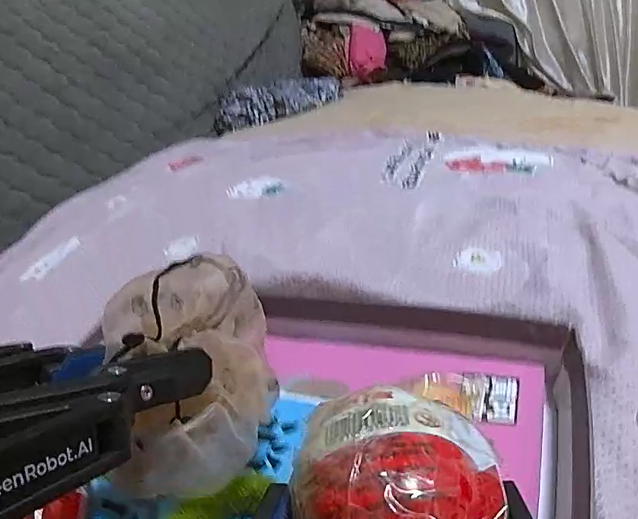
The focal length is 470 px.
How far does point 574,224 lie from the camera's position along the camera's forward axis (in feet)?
1.200

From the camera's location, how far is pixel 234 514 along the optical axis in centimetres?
17.6

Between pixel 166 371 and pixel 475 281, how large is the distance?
0.227 m

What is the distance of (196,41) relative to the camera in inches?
43.27

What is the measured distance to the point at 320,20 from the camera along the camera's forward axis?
1.611 meters

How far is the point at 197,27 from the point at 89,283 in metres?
0.933

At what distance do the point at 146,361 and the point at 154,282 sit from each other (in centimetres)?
3.8

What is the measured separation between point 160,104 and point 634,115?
3.777 ft

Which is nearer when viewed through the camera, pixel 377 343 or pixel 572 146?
pixel 377 343

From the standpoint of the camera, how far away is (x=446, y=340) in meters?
0.256

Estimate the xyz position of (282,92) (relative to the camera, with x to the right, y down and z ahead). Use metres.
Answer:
(-0.108, -0.447, 1.192)

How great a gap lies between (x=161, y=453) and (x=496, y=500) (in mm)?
129

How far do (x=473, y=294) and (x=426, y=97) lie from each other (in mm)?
1011

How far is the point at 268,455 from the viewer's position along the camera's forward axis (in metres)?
0.216

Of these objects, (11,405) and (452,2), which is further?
(452,2)

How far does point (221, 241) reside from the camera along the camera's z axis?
1.429ft

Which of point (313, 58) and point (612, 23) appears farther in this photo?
point (612, 23)

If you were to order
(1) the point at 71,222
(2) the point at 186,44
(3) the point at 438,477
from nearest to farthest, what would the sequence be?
(3) the point at 438,477, (1) the point at 71,222, (2) the point at 186,44

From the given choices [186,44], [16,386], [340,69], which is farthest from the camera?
[340,69]

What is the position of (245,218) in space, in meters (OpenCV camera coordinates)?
(-0.075, -0.043, 0.475)

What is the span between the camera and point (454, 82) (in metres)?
1.563

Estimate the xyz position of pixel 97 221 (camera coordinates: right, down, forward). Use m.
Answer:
(-0.296, -0.065, 0.580)

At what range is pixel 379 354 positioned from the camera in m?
0.268
